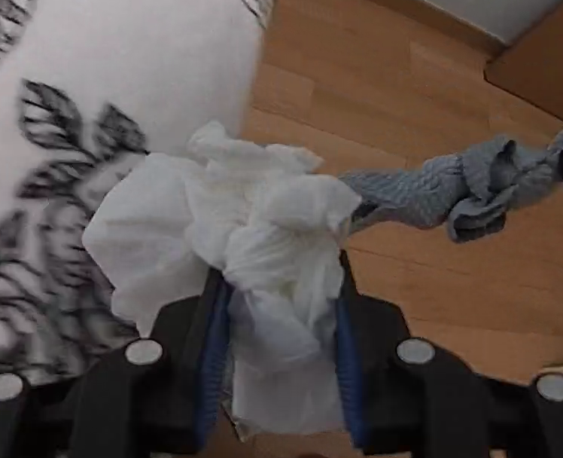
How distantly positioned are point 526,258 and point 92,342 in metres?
1.194

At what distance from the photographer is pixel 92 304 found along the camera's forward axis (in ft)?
0.600

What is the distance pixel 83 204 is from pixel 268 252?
10.5cm

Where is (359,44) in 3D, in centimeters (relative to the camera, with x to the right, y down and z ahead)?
(20.3, -46.9, 110.8)

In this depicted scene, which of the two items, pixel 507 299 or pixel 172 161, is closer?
pixel 172 161

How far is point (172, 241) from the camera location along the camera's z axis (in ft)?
0.444

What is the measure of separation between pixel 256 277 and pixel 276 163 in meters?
0.045

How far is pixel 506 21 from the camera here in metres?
1.127

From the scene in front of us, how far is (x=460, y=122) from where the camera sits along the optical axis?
115.3cm

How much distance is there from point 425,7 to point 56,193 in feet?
4.073

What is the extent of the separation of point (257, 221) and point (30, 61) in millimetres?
157

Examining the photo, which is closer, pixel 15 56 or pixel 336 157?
pixel 15 56

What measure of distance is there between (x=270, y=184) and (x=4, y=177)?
126mm

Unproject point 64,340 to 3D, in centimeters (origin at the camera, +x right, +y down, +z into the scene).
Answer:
(-9.0, 4.9, 17.5)

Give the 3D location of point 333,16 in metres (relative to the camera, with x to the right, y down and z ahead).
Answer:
(0.136, -0.547, 1.104)

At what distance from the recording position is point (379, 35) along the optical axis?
3.739 ft

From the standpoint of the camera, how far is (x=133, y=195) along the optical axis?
0.458 feet

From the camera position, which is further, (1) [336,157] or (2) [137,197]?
(1) [336,157]

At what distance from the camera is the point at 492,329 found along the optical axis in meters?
1.034

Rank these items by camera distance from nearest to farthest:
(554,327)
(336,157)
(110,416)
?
(110,416) → (336,157) → (554,327)

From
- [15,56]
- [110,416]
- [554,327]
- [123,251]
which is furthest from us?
[554,327]

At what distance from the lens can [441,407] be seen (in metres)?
0.068

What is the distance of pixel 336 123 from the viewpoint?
3.355 feet
